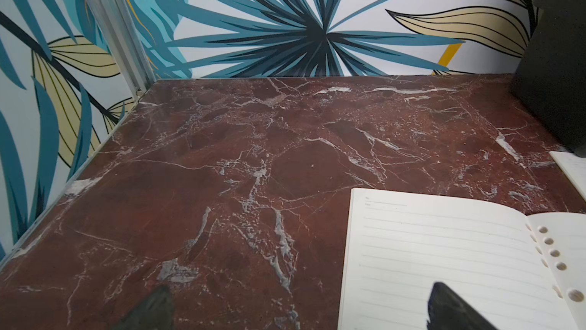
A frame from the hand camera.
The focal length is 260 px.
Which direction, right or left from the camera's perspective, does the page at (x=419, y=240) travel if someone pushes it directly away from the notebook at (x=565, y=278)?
left
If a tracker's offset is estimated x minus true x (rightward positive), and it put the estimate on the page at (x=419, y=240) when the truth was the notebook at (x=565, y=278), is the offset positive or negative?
negative
